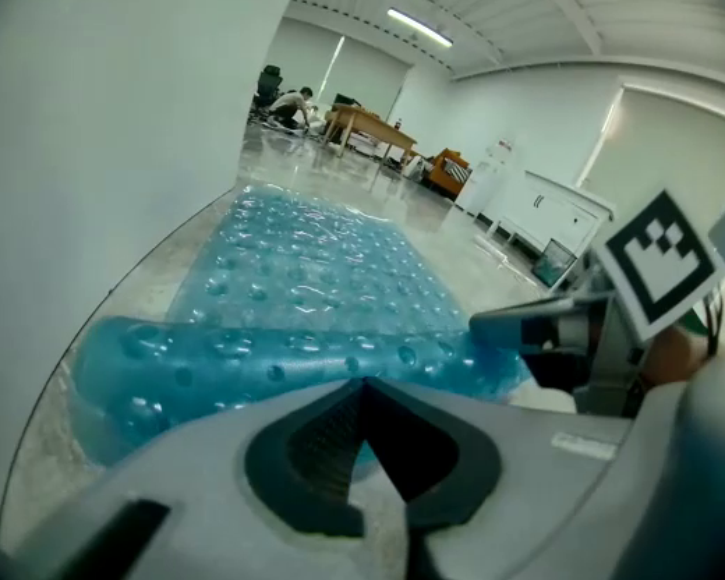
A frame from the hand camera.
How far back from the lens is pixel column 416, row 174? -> 300.9 centimetres
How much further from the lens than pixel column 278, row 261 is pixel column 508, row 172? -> 217.7 centimetres
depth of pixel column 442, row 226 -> 90.6 centimetres
